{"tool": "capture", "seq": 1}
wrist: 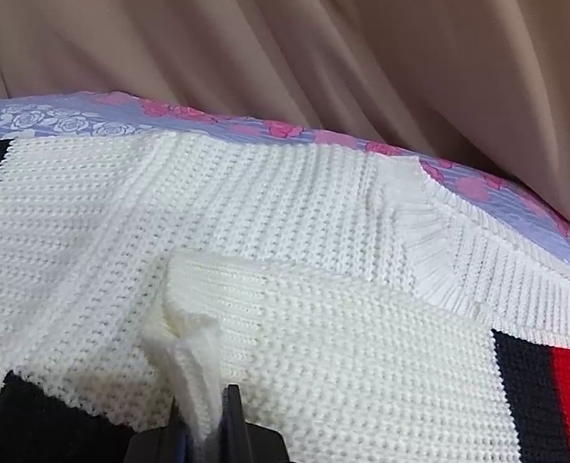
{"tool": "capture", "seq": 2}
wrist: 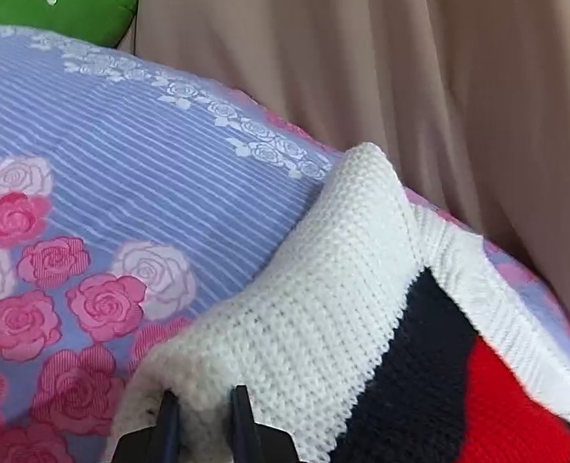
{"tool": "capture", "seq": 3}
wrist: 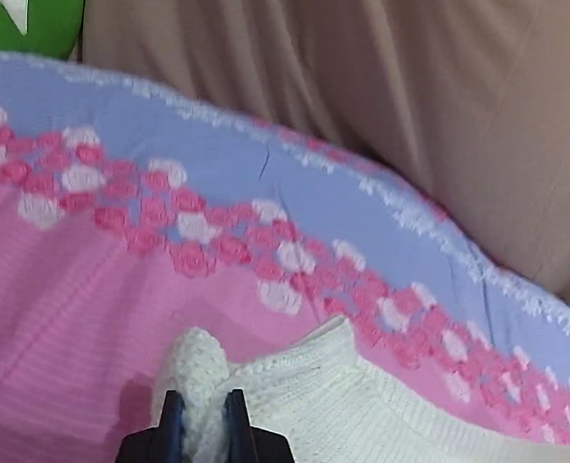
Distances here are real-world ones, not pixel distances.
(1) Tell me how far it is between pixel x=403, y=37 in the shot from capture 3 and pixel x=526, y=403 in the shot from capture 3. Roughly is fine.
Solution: About 473 millimetres, straight-line.
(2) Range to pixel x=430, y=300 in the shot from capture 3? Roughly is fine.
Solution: 417 millimetres from the camera.
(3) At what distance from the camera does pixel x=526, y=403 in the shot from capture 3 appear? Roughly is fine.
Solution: I'd estimate 376 millimetres.
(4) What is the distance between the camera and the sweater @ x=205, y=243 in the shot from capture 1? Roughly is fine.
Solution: It's roughly 156 millimetres from the lens.
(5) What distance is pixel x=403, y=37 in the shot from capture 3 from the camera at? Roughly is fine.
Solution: Estimated at 464 millimetres.
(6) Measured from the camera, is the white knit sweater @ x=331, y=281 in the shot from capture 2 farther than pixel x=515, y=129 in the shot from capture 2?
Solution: No.
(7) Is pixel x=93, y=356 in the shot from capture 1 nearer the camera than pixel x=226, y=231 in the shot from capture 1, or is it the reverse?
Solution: Pretty sure it's pixel x=93, y=356 in the shot from capture 1.
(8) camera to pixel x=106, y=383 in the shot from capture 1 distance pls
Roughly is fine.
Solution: Somewhere near 105 millimetres.
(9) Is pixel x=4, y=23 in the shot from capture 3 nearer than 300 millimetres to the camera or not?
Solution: No.
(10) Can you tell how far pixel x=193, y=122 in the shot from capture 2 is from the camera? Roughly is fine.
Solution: About 245 millimetres from the camera.
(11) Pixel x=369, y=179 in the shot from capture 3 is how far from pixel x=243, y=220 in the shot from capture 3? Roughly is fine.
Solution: Close to 243 millimetres.
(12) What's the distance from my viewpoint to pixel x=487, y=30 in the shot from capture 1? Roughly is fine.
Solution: I'd estimate 228 millimetres.
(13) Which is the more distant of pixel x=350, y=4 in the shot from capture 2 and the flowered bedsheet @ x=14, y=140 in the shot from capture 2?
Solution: Pixel x=350, y=4 in the shot from capture 2 lies farther out.
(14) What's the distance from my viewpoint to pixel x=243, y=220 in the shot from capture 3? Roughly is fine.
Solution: 351 millimetres from the camera.
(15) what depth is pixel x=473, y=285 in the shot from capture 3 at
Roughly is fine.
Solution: 504 millimetres or so.
